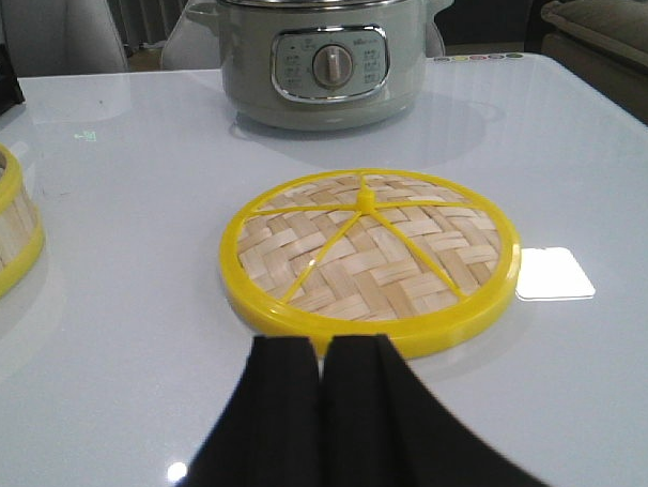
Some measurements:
Determine whether the surface at column 307, row 50 or the surface at column 105, row 76 is closer to the camera. Reply in plain English. Answer: Pretty sure it's the surface at column 307, row 50.
How much distance lies between the surface at column 463, row 164 and the surface at column 307, row 50, point to point (centimetres)? Reply in plain English. Answer: Just about 19.3 cm.
Which would the camera see as farther away: the surface at column 391, row 226 or the surface at column 463, row 164? Reply in plain English. Answer: the surface at column 463, row 164
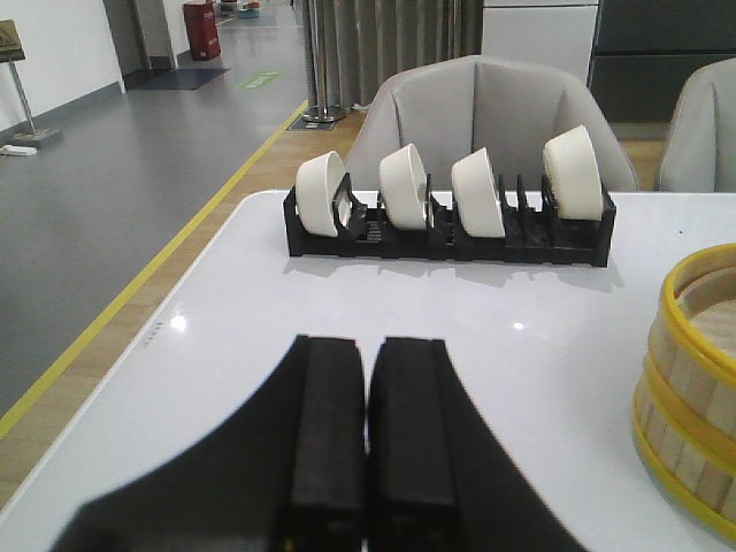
Determine whether the surface at column 404, row 292 or the surface at column 202, row 466 is closer to the camera. Reply in plain English. Answer: Pretty sure it's the surface at column 202, row 466.
How much distance lies between the surface at column 470, row 82 and the surface at column 33, row 339, point to point (centimetres)? Reply in plain English. Answer: Just about 175.7 cm.
Which would the camera see as farther away: the surface at column 527, row 243 or the surface at column 718, row 361? Reply in plain English. Answer: the surface at column 527, row 243
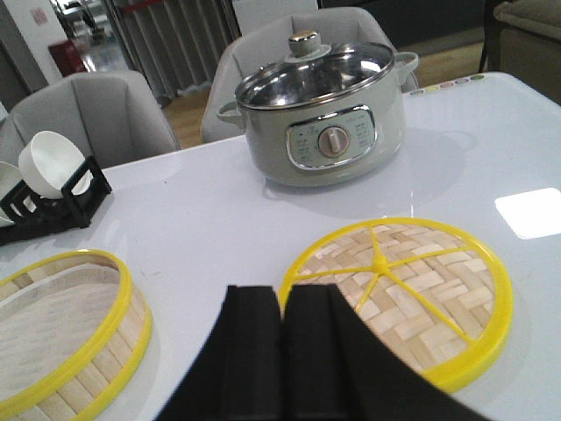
Determine whether the surface at column 197, row 158 or the surface at column 203, row 402 is closer to the camera. Reply in plain English. Answer: Pretty sure it's the surface at column 203, row 402.
How much distance lies between the surface at column 228, row 258 and the surface at column 24, row 232, point to point (centimetres)? Reply in plain English. Answer: Just about 40.6 cm.
Which would the camera see as farther away: the surface at column 228, row 258 or the surface at column 336, row 348? Reply in plain English. Answer: the surface at column 228, row 258
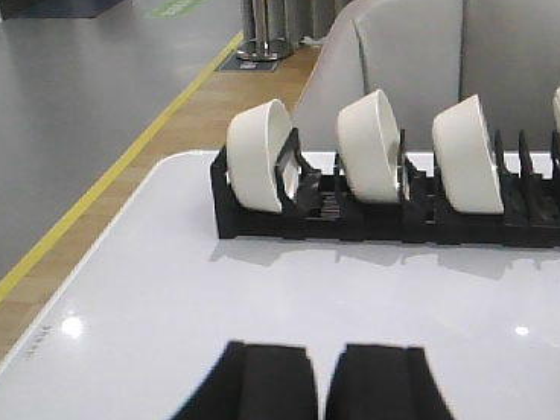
Determine whether the surface at column 490, row 344 or the surface at column 478, row 209 is closer to the camera. Reply in plain English. Answer: Pretty sure it's the surface at column 490, row 344.
How much distance lies between the surface at column 490, row 344 and the surface at column 515, row 318, point to point (centimetres)? Reply in plain English. Answer: Just about 4.2 cm.
Which would the camera see as farther away: the surface at column 399, row 352 or the surface at column 312, row 291? Reply in plain English. Answer: the surface at column 312, row 291
